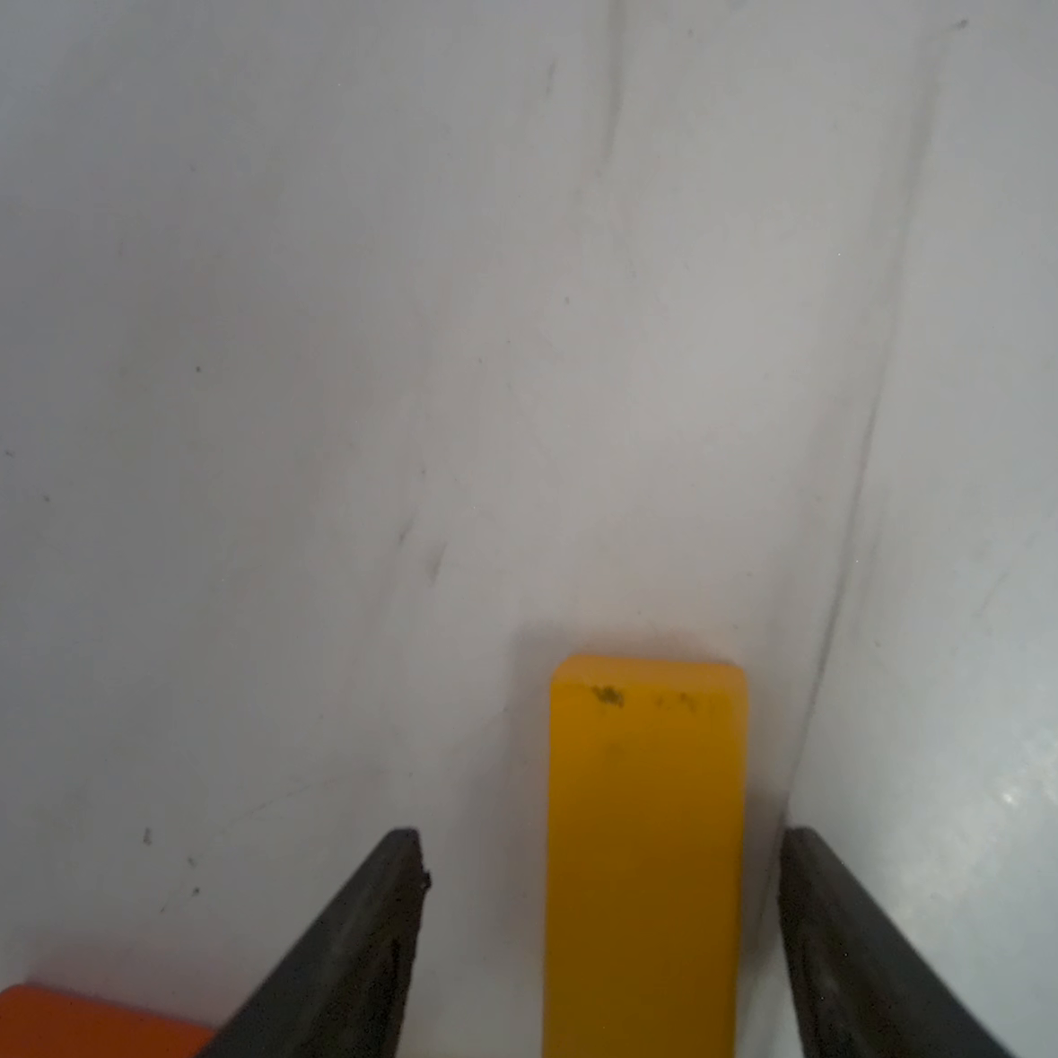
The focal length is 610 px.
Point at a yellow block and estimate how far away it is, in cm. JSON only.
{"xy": [649, 723], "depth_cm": 8.3}
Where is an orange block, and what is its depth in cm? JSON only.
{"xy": [32, 1034], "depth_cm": 11.1}
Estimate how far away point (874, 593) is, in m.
0.092
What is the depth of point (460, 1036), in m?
0.107
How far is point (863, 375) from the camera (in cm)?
9.1
